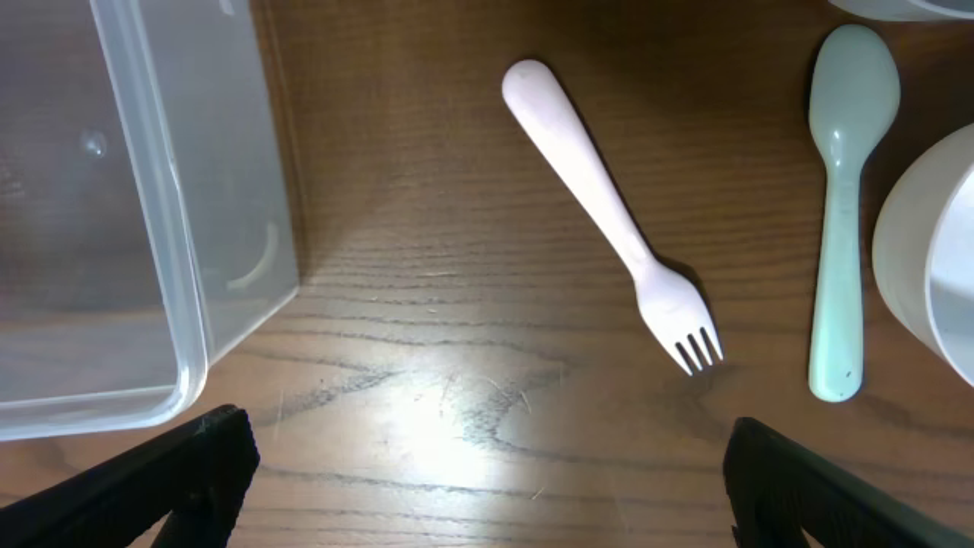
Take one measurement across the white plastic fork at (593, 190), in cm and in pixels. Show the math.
True size ≈ 15.9 cm
Opposite edges: (511, 67), (710, 364)
Apparent size = √((710 - 511)² + (364 - 67)²) = 358 px
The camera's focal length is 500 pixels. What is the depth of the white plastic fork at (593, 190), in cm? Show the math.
Depth = focal length × true size / apparent size = 500 × 15.9 / 358 = 22.2 cm
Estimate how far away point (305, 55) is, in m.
0.21
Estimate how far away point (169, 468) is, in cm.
7.4
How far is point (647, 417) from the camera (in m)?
0.24
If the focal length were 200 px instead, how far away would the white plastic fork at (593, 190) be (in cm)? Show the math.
Depth = focal length × true size / apparent size = 200 × 15.9 / 358 = 8.9 cm
